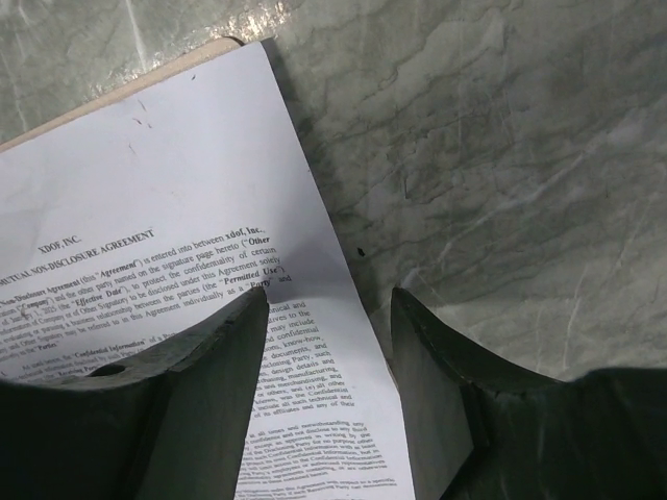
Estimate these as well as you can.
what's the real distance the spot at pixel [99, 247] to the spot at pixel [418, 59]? About 129mm
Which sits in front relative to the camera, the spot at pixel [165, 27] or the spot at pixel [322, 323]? The spot at pixel [165, 27]
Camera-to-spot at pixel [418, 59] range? About 109mm
